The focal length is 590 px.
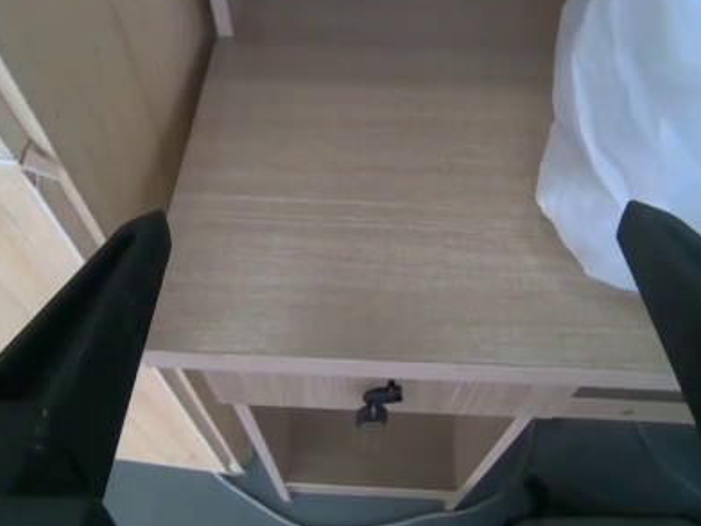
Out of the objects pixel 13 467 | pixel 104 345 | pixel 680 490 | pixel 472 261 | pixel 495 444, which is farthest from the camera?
pixel 680 490

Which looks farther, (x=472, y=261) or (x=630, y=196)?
(x=472, y=261)

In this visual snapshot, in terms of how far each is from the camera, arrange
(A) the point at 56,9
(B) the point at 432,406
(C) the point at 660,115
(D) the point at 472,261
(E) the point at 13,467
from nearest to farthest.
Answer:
(E) the point at 13,467
(A) the point at 56,9
(C) the point at 660,115
(D) the point at 472,261
(B) the point at 432,406

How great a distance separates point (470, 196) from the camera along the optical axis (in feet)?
1.488

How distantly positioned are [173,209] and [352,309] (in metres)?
0.156

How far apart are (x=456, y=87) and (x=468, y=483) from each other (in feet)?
1.777

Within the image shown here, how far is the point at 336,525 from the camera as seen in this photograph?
3.237ft

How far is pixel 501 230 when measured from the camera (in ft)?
1.434

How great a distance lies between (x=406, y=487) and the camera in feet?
2.962

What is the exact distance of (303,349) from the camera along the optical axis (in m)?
0.383

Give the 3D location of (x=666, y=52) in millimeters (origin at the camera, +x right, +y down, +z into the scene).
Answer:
(196, -131, 373)

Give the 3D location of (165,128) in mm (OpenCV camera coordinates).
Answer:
(-155, -112, 491)

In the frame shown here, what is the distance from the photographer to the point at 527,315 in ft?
1.313

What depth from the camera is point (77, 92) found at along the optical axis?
35.4 cm

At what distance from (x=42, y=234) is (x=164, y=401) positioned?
0.329 m

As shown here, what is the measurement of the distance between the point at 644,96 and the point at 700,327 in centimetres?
32.7

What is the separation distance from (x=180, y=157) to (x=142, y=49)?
114 mm

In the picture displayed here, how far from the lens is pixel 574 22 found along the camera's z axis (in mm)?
457

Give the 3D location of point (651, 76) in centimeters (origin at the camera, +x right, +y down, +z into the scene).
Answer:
(19.0, -11.8, 37.9)

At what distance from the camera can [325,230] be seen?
43.3 centimetres

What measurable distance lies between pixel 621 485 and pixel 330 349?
0.849m

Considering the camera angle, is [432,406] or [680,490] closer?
[432,406]

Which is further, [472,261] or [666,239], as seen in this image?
[472,261]
